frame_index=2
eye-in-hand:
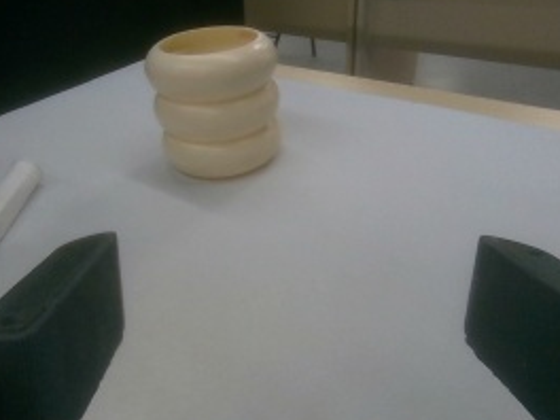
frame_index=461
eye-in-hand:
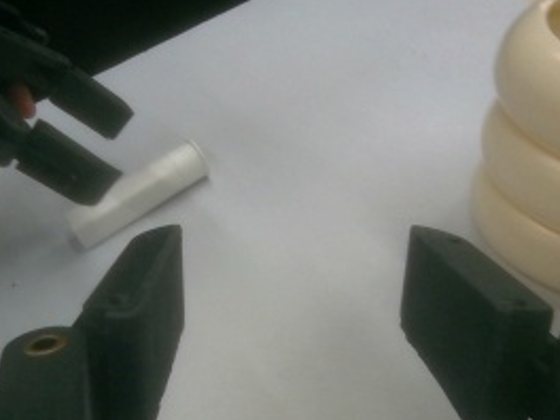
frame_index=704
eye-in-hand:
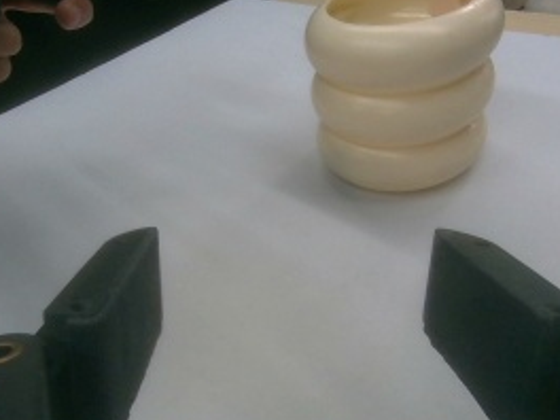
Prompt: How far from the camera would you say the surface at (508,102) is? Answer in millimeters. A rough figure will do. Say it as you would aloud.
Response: three hundred forty-six millimetres

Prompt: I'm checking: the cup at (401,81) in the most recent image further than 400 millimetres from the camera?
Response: no

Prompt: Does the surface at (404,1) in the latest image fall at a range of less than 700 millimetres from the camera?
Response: yes

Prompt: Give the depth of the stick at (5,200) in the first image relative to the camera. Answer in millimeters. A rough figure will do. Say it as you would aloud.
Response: three hundred thirty-four millimetres

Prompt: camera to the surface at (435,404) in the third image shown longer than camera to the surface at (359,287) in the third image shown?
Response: no

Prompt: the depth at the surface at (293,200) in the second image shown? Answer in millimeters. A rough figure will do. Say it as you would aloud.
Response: two hundred seventy-three millimetres

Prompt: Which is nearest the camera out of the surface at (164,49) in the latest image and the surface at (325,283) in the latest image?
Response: the surface at (325,283) in the latest image

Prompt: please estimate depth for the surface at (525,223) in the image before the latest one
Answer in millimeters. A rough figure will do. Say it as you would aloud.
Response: one hundred ninety-nine millimetres

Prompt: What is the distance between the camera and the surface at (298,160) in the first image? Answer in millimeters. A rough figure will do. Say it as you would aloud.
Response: four hundred millimetres

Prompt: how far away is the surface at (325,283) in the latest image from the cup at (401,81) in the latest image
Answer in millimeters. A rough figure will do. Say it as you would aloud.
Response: one hundred ten millimetres

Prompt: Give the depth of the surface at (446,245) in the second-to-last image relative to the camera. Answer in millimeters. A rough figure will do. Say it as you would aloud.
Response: ninety-two millimetres

